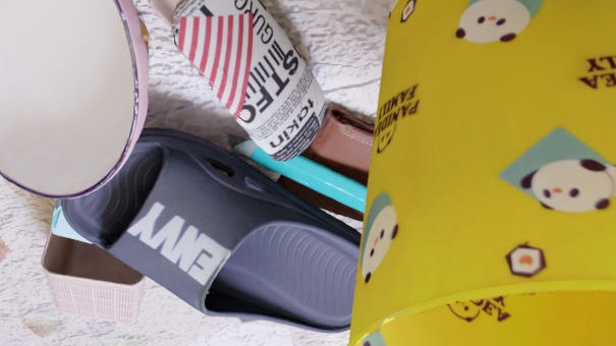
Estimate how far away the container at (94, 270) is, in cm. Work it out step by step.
Edge pixels: (46, 241), (135, 319)
Physical size ≈ 10.7 cm
Size in the image = √((135 − 46)² + (319 − 241)²) = 118 px
Focal length ≈ 930 px
Depth = focal length × physical size / size in the image = 930 × 10.7 / 118 = 84.3 cm
